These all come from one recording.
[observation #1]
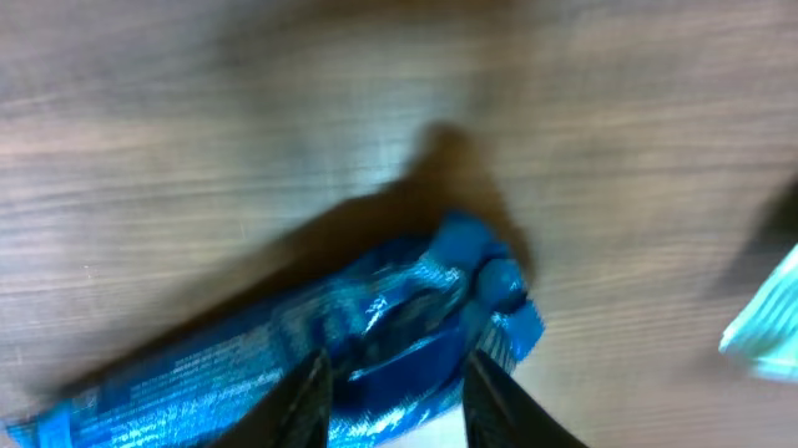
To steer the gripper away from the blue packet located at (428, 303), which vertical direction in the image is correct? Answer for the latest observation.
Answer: Down.
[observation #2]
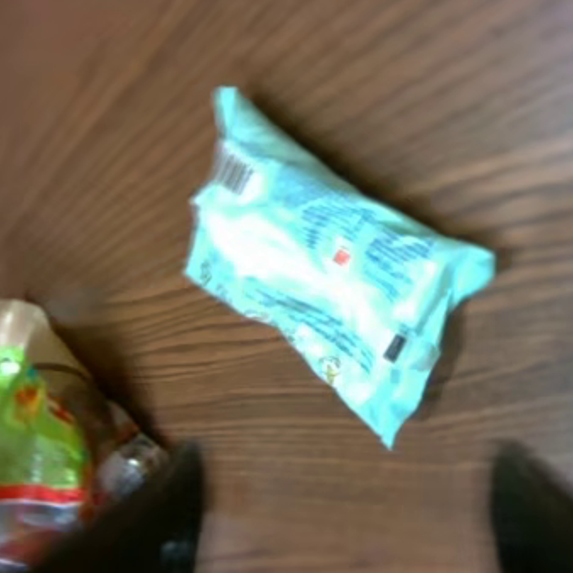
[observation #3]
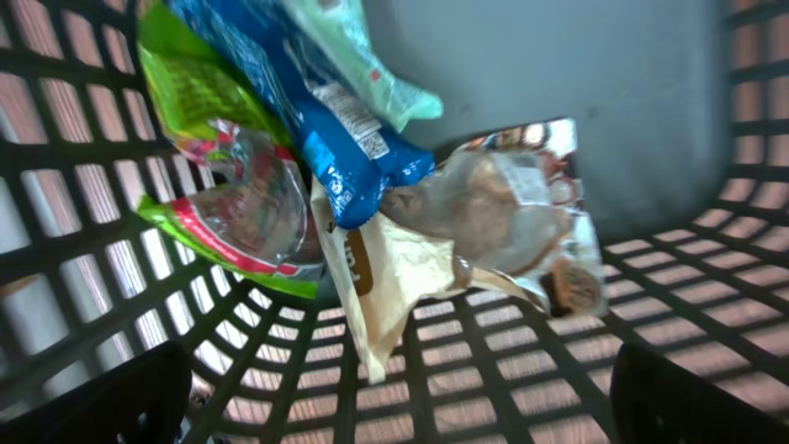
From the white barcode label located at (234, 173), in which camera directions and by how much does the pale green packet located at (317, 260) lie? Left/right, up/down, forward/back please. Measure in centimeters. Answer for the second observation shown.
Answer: Right by 3.1 centimetres / down by 3.2 centimetres / back by 0.8 centimetres.
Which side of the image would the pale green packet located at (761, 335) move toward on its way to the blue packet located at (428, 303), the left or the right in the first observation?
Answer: Left.
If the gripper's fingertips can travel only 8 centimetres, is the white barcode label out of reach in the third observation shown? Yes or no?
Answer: Yes.
